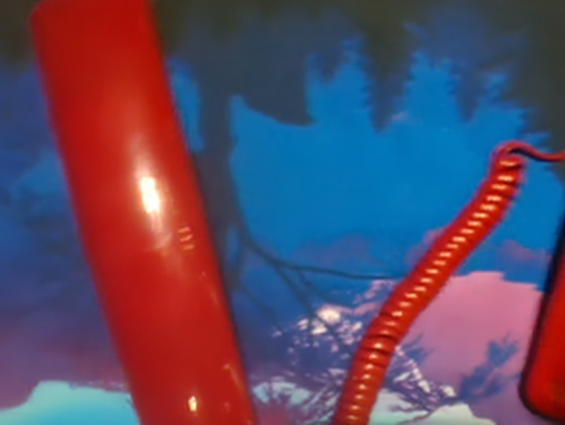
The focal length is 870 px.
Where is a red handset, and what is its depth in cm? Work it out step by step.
Position in the image: (131, 175)
Edges: (81, 240), (202, 209)
Apparent size = √((202 - 81)² + (240 - 209)²) = 125 px
Physical size ≈ 4.8 cm
Depth = focal length × physical size / apparent size = 870 × 4.8 / 125 = 33.4 cm
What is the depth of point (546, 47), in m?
0.384
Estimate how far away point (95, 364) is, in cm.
37.5
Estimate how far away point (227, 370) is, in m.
0.347
